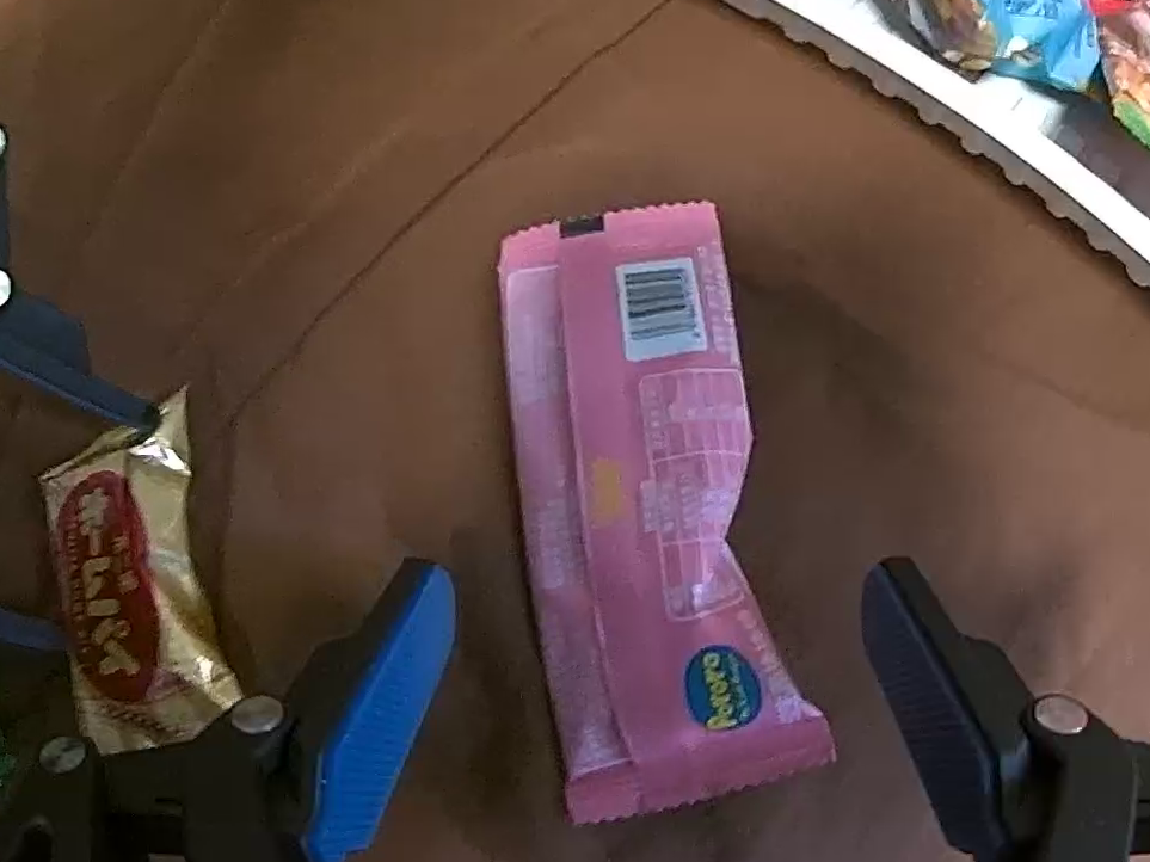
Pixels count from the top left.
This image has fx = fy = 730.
Q: Tell which is farther away: the long pink packet at pixel [639, 494] or the brown cloth at pixel [438, 55].
A: The brown cloth.
Q: To pick up the long pink packet at pixel [639, 494], how wide is it across (millimeters)? No need to be exact.
A: Approx. 41 millimetres.
